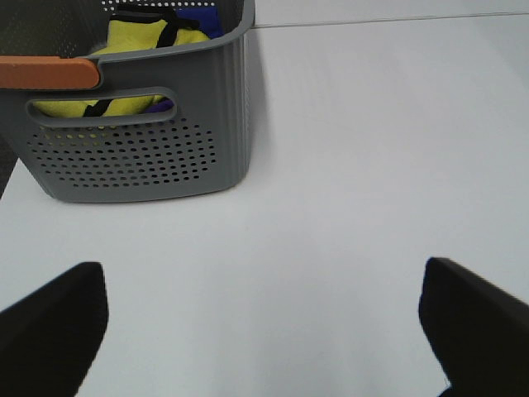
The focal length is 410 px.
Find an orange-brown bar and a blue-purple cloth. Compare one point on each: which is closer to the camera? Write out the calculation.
Orange-brown bar: pixel (49, 73), depth: about 28.8 cm
Blue-purple cloth: pixel (207, 21), depth: about 57.9 cm
Compare the depths: 28.8 < 57.9
Closer: orange-brown bar
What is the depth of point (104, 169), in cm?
38.6
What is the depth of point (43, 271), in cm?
38.6
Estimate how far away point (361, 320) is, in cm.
35.0
